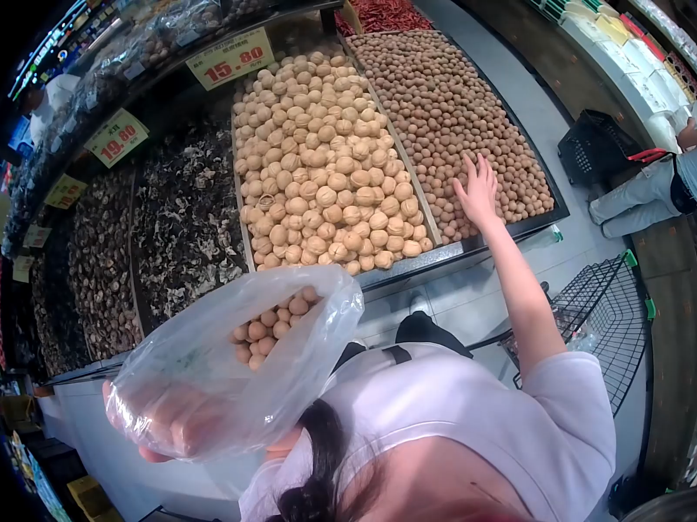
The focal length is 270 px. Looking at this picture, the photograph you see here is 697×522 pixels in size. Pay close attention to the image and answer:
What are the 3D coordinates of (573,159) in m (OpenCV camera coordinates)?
(1.431, -0.686, 1.183)

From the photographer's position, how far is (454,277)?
1.322 meters

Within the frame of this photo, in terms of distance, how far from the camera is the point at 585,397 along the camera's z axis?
0.145 meters

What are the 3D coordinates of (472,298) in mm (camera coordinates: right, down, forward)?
(640, 190, 1272)

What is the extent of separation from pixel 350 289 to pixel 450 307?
116.2 cm

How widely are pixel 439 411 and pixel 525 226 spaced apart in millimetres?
520

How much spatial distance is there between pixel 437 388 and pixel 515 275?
255 millimetres

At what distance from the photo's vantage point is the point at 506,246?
411mm

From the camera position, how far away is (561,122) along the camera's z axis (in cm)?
125.9

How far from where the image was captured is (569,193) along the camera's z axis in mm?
1299

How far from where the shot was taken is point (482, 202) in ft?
1.532

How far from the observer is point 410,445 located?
0.597 ft

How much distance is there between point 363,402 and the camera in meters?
0.249

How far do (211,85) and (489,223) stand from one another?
2.528 ft

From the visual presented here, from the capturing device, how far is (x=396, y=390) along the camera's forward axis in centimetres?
25.1

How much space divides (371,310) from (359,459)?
45.81 inches

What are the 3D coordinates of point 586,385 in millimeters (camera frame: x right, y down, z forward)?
(227, 121, 160)
